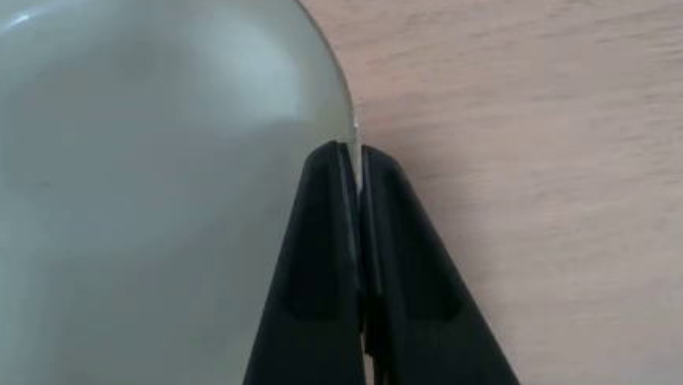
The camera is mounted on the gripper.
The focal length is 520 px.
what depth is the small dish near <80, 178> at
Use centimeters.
14.7 centimeters
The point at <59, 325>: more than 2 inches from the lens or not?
yes
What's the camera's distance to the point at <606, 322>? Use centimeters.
12.9 centimeters
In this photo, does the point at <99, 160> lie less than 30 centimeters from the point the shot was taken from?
yes
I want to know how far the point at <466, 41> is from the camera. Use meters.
0.145 meters
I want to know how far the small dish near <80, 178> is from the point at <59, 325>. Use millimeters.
42 millimeters
